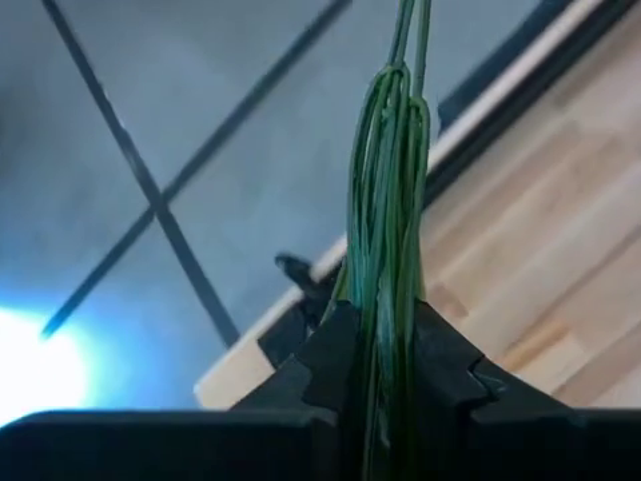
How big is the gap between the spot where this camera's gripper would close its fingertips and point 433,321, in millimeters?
21

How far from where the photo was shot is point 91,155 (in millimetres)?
2129

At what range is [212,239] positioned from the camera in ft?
5.490

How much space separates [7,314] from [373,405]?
9.034 feet

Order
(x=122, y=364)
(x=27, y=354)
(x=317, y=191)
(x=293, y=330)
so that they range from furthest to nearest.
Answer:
(x=27, y=354) > (x=122, y=364) > (x=317, y=191) > (x=293, y=330)

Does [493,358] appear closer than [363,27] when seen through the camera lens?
Yes

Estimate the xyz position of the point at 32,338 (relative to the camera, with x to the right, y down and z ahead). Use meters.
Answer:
(-1.401, 0.479, 2.133)

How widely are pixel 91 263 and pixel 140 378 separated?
2.013 ft

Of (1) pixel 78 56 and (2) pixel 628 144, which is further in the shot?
(1) pixel 78 56

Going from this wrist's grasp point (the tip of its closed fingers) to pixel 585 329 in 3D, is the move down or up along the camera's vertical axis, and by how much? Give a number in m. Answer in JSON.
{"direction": "down", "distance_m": 0.049}

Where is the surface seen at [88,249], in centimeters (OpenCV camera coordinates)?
(-107.2, 4.0, 203.0)

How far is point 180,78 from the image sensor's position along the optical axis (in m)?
1.906

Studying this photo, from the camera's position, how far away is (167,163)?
186.6cm

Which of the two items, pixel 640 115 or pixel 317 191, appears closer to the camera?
pixel 640 115

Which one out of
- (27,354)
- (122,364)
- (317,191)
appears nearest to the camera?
(317,191)

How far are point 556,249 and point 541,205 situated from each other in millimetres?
39

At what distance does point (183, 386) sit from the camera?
5.340 ft

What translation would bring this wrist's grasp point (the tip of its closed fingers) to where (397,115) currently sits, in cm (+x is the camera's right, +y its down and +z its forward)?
(0.6, -5.2, 0.3)

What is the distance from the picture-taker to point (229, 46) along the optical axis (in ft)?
5.896

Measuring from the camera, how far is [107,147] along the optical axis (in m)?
2.080

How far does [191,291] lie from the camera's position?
168.6 cm

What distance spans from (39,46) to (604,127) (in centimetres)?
303.6

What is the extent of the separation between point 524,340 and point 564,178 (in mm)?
138

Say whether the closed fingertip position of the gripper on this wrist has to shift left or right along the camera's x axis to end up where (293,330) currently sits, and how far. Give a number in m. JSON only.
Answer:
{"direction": "left", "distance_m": 0.041}

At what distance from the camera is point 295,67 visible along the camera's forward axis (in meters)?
1.615

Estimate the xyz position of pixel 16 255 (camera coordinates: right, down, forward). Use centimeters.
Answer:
(-160.3, 8.1, 231.8)
